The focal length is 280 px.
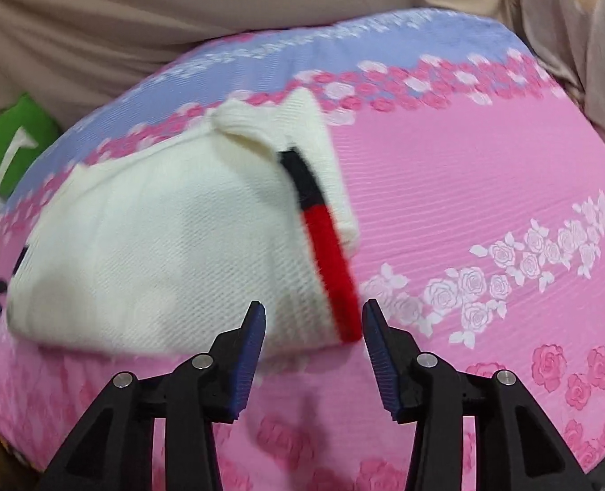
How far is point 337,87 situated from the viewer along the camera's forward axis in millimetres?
307

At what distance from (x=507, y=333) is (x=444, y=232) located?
0.09m

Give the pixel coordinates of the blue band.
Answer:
(311, 57)

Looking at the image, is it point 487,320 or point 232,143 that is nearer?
point 487,320

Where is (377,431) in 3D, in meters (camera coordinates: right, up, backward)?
(0.045, -0.116, -0.138)

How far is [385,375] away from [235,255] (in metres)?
0.13

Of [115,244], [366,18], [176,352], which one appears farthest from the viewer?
[366,18]

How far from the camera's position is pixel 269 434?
148 mm

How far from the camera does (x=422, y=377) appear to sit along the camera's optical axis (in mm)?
69

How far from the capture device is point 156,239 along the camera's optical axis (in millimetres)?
205

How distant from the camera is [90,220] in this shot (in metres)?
0.23

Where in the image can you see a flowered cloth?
[579, 30]

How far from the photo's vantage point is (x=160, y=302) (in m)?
0.18

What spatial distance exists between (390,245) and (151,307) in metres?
0.19

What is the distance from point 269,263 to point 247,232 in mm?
31

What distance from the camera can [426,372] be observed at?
69 mm

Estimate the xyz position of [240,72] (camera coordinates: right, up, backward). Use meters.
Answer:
(-0.104, 0.284, -0.380)

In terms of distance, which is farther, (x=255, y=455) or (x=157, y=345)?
(x=157, y=345)

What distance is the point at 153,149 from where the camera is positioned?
31.3 centimetres
